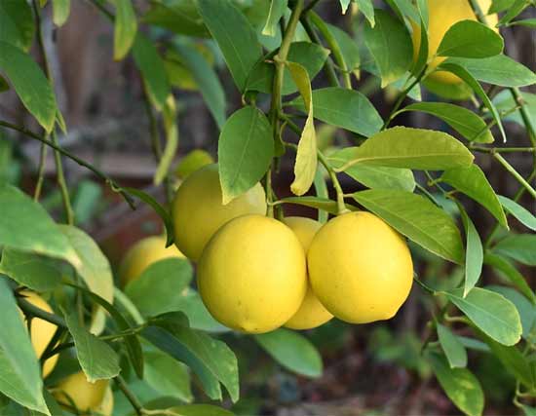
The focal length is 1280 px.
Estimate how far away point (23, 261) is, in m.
0.827
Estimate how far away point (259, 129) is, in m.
0.804
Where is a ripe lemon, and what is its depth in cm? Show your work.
Position in the image: (252, 274)
Opposite edges: (246, 331), (260, 215)
Span in the image = √((260 - 246)² + (331 - 215)²) = 117 px
True span ≈ 7.0 cm
Distance = focal length · true span / span in the image = 1280 · 7.0 / 117 = 76.6 cm
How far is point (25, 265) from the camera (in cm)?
82.5
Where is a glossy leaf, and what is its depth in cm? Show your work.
Position in the image: (415, 220)
Opposite edges: (356, 192), (462, 248)
Span in the image = √((462 - 356)² + (248 - 192)²) = 120 px
True span ≈ 7.3 cm
Distance = focal length · true span / span in the image = 1280 · 7.3 / 120 = 77.9 cm
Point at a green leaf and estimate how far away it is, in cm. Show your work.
Position in the image: (411, 150)
Opposite edges: (329, 158), (472, 154)
Span in the image = √((472 - 329)² + (158 - 154)²) = 143 px
True span ≈ 8.5 cm
Distance = focal length · true span / span in the image = 1280 · 8.5 / 143 = 76.1 cm
